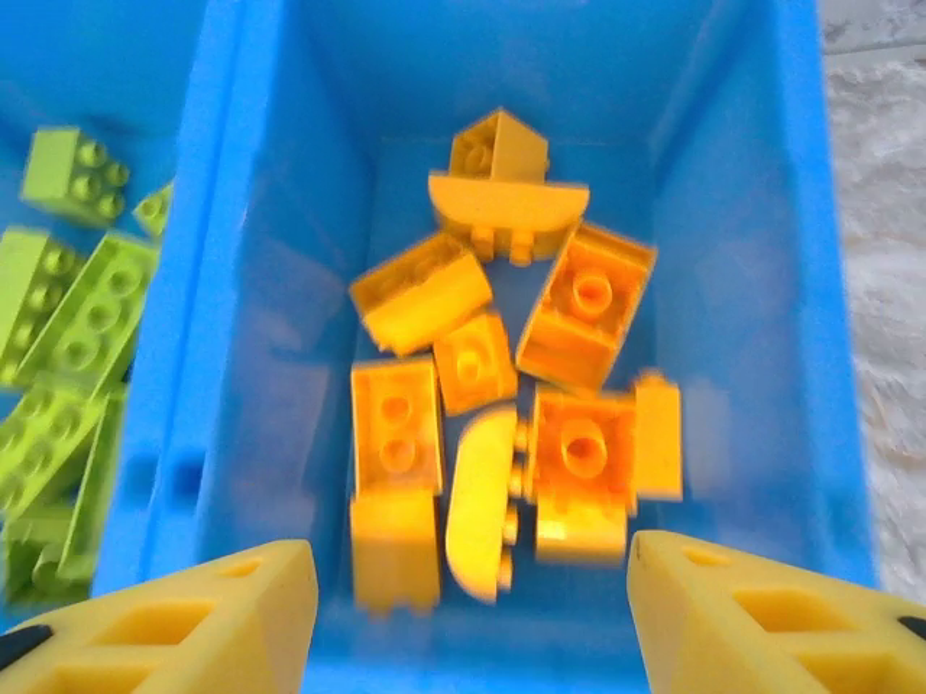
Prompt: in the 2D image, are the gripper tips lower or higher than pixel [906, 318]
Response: lower

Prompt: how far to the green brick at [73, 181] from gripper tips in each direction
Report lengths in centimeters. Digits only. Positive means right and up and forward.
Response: (-16.5, +3.5, +17.3)

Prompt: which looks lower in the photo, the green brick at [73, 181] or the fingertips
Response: the fingertips

